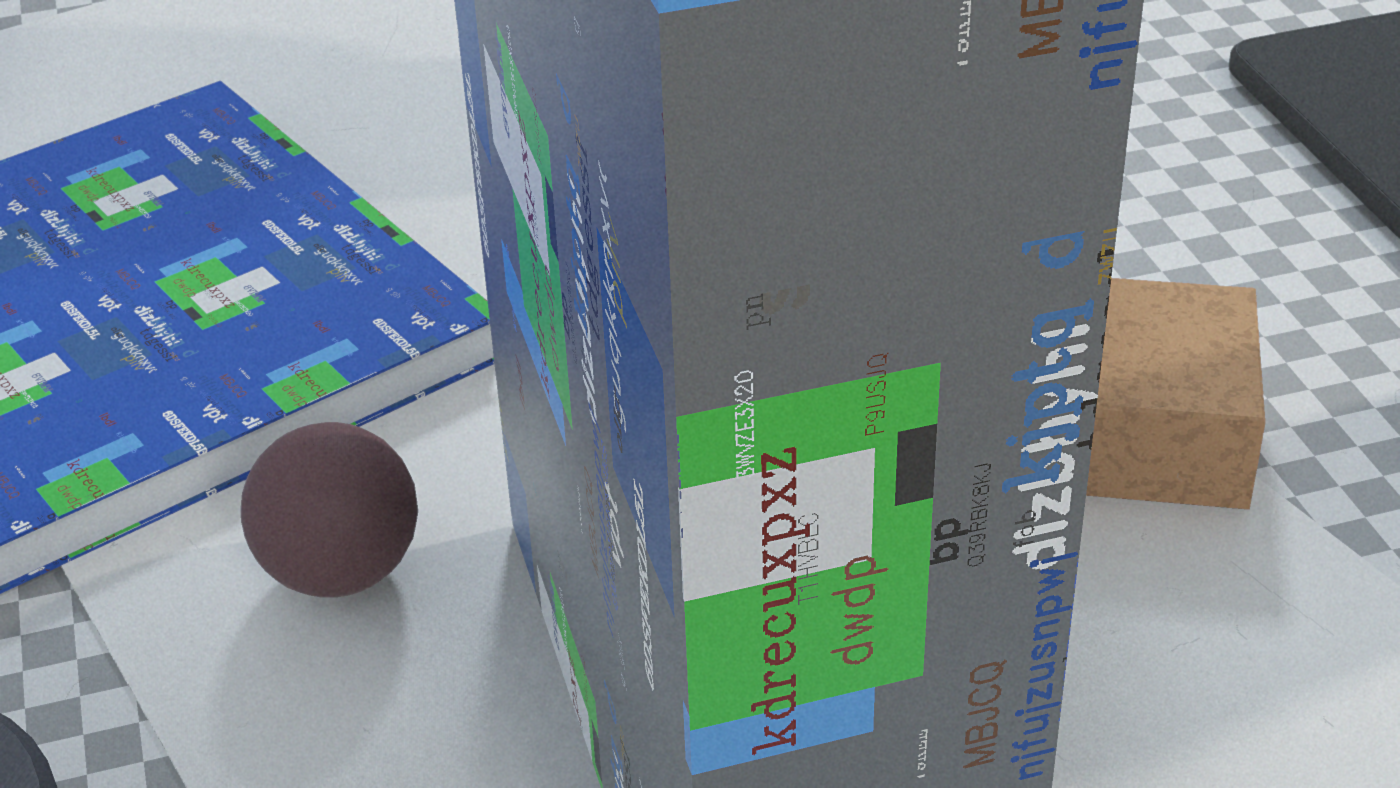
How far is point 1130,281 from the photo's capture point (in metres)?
0.523

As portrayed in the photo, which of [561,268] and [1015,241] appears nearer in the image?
[1015,241]

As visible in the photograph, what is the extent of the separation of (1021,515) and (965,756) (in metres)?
0.051

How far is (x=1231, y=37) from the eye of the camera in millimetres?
678

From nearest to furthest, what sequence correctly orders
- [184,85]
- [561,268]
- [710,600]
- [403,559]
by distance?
1. [710,600]
2. [561,268]
3. [403,559]
4. [184,85]

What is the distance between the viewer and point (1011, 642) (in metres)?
0.325

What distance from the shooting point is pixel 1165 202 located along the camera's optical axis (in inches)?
23.78

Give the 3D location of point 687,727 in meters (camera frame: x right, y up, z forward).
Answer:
(-0.002, -0.051, 0.317)

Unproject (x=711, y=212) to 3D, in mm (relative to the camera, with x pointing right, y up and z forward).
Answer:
(1, 23, 259)

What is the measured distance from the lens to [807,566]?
11.88 inches

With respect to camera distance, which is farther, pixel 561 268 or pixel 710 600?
pixel 561 268

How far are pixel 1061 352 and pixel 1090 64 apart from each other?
45mm

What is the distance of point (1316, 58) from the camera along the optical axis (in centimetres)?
65.0

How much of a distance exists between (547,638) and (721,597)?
17.5 centimetres

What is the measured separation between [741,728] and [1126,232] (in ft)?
1.024

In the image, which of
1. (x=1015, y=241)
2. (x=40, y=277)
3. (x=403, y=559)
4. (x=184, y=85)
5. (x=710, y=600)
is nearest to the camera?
(x=1015, y=241)

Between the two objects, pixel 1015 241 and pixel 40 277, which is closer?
pixel 1015 241

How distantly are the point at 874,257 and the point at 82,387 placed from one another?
1.014ft

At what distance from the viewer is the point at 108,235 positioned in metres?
0.577

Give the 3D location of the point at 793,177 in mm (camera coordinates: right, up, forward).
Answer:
(12, 27, 260)

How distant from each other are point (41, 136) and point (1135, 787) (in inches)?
15.67

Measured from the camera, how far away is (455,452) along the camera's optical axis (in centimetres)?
52.2

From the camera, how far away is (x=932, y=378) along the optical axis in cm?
28.7
